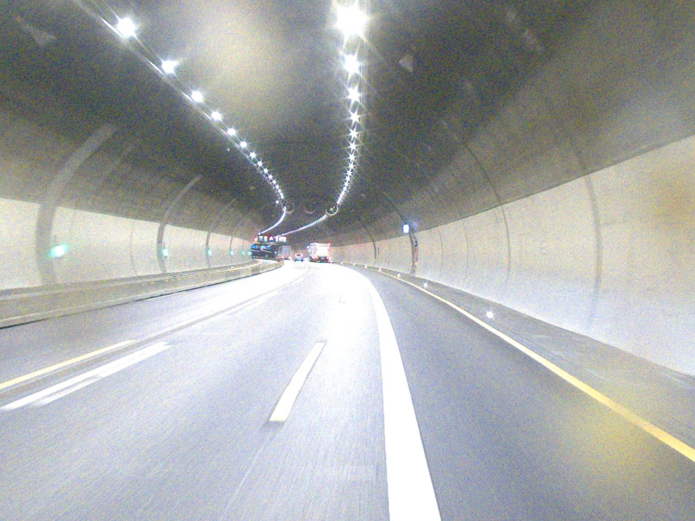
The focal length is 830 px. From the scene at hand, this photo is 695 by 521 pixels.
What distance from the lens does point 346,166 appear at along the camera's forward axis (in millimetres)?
59709

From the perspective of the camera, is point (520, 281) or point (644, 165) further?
point (520, 281)

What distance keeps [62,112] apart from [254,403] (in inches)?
875

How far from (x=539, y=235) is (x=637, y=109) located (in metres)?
9.47

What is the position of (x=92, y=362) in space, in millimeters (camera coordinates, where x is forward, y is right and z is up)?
(11847, -3539, -1356)

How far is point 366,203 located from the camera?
262ft

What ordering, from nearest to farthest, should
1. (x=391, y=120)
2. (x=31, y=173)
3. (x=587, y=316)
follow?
(x=587, y=316) → (x=31, y=173) → (x=391, y=120)

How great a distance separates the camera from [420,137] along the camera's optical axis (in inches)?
1271

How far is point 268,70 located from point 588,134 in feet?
62.5

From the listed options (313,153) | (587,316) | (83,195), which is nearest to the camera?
(587,316)

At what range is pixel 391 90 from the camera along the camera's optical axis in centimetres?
2779

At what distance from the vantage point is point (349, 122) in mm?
39485

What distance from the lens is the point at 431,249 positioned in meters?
51.5

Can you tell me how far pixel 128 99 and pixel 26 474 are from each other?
1052 inches

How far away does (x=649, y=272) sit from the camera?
1280cm

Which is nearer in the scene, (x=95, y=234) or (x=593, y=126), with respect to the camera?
(x=593, y=126)

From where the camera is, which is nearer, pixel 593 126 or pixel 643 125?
pixel 643 125

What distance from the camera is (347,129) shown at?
42086 mm

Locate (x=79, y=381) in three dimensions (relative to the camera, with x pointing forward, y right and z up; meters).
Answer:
(10.20, -3.20, -1.39)

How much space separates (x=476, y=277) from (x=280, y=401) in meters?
24.5

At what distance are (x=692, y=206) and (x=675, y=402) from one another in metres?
3.70

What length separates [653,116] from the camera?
11442 millimetres

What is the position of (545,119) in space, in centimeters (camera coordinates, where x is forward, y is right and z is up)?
(1657, 402, 273)
